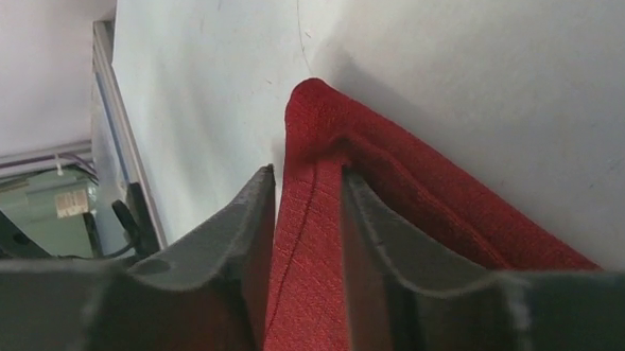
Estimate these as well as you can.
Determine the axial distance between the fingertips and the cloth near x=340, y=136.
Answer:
approx. 0.8 centimetres
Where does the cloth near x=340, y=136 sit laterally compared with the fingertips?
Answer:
1.1 centimetres to the right
